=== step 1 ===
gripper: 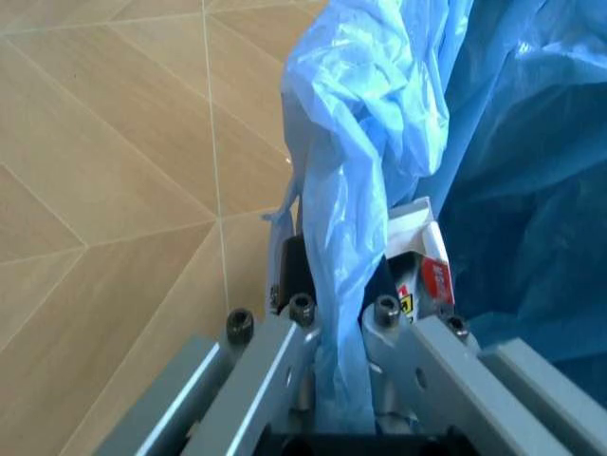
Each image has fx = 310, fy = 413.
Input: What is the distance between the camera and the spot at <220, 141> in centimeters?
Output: 55.7
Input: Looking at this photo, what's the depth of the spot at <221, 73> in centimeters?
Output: 61.3
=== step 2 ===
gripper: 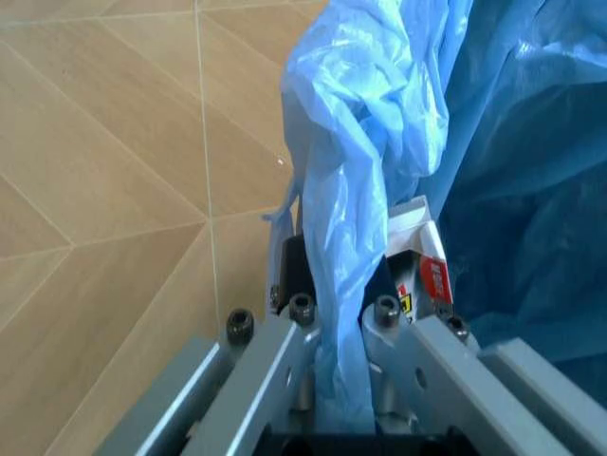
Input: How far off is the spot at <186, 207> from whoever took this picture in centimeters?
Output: 50.0
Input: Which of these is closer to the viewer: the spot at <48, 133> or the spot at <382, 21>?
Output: spot at <382, 21>
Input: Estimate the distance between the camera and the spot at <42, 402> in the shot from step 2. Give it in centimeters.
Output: 38.8
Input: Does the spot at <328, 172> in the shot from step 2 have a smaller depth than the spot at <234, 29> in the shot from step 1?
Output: Yes
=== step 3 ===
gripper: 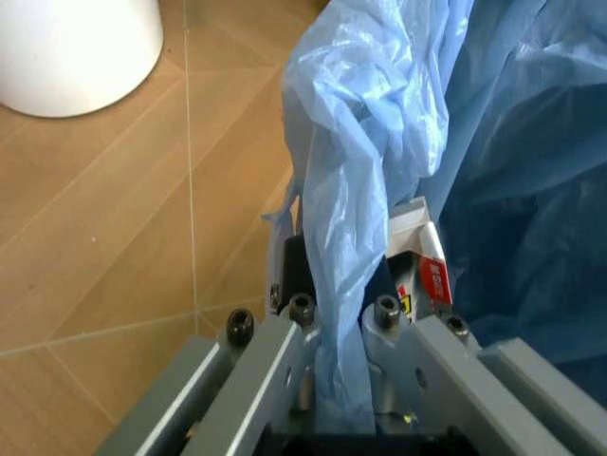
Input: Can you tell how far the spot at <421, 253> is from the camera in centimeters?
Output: 17.6
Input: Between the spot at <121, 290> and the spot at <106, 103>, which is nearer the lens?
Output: spot at <121, 290>
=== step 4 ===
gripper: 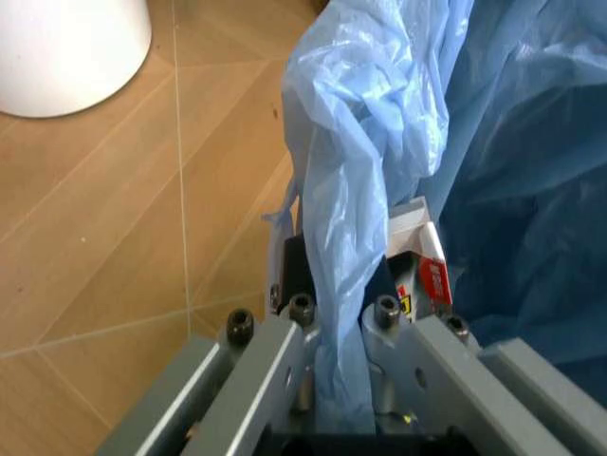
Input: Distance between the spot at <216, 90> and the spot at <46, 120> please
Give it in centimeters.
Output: 30.9
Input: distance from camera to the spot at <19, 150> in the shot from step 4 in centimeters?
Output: 52.7
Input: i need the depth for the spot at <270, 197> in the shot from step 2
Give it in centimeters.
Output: 52.1
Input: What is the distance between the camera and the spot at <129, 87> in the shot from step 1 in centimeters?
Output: 58.6
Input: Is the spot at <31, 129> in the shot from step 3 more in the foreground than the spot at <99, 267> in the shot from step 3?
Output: No
